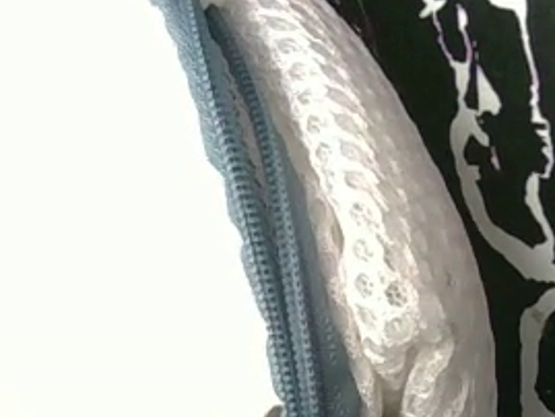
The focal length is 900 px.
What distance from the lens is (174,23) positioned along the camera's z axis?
129mm

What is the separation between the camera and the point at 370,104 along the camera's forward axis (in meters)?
0.13

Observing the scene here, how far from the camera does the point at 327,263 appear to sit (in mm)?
119

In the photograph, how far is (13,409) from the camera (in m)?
0.21

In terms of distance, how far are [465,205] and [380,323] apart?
0.03 meters

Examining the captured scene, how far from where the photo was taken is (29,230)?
0.19 m

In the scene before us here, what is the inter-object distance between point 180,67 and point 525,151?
5.0 centimetres

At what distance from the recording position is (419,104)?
0.14 m

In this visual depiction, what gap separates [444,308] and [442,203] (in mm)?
16

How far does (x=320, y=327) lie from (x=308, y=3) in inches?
1.83

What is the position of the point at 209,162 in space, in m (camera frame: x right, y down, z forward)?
(-0.009, -0.006, 0.127)

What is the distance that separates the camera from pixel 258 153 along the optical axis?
122mm

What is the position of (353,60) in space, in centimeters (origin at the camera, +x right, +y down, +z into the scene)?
(1.1, -2.0, 12.8)

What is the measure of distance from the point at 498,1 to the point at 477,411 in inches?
2.23

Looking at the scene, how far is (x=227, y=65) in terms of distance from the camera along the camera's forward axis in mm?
126

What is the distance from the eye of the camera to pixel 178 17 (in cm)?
12.8

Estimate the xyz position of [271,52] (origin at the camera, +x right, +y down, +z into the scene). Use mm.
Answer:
(0, -21, 126)
